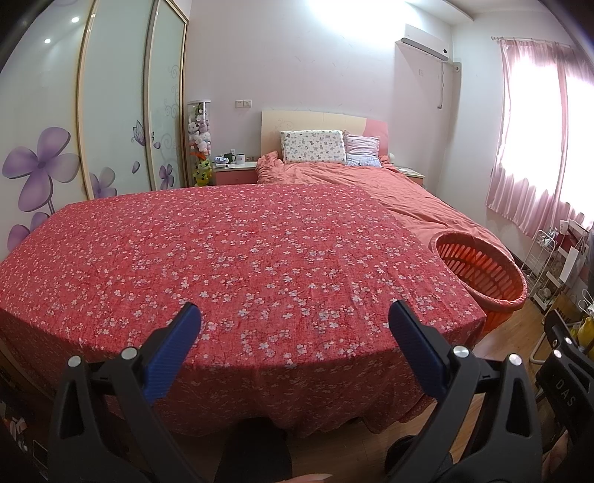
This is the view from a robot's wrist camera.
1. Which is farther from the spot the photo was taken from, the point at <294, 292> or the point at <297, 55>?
point at <297, 55>
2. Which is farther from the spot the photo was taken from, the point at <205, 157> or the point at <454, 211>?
point at <205, 157>
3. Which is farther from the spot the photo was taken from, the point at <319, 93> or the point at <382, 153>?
point at <382, 153>
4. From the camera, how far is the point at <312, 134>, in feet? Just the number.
7.0
